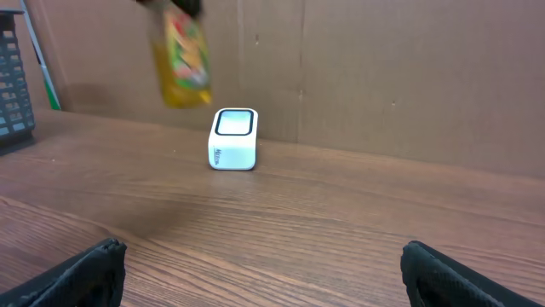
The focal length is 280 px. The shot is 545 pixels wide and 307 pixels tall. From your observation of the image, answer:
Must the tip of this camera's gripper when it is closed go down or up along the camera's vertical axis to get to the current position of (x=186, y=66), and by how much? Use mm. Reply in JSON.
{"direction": "up", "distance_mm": 130}

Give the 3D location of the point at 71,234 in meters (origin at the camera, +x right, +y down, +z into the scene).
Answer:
(-0.267, 0.111, 0.368)

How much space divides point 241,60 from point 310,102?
184 millimetres

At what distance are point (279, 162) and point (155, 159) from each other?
0.849ft

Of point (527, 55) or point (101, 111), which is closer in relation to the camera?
point (527, 55)

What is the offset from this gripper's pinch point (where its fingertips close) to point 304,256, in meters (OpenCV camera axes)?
(0.042, 0.093, 0.244)

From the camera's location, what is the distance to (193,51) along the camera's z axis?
0.306 m

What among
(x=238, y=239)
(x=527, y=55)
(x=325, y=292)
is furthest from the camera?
(x=527, y=55)

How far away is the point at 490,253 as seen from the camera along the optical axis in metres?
0.344

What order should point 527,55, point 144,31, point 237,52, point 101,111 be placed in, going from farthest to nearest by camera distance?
point 101,111 → point 144,31 → point 237,52 → point 527,55

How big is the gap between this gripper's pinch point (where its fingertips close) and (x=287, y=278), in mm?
241

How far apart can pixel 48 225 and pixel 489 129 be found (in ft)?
2.455

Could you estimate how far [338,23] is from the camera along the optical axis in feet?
1.734

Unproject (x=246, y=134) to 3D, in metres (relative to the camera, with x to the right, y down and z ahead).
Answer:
(-0.045, -0.035, 0.530)

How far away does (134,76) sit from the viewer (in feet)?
2.528

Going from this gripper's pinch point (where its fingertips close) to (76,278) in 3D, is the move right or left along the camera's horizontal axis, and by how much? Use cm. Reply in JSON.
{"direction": "left", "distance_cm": 5.0}

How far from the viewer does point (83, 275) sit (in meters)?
0.074

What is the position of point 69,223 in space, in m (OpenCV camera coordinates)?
(-0.286, 0.100, 0.389)

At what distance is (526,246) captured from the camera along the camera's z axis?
1.166ft

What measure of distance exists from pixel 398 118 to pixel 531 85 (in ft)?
0.689

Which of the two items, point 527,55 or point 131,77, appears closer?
point 527,55

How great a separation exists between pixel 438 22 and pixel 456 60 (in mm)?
75

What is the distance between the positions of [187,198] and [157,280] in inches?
6.27

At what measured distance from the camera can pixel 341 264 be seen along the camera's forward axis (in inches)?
12.87

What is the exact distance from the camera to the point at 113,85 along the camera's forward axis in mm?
822

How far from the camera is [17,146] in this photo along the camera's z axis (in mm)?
604

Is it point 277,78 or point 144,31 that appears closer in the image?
point 277,78
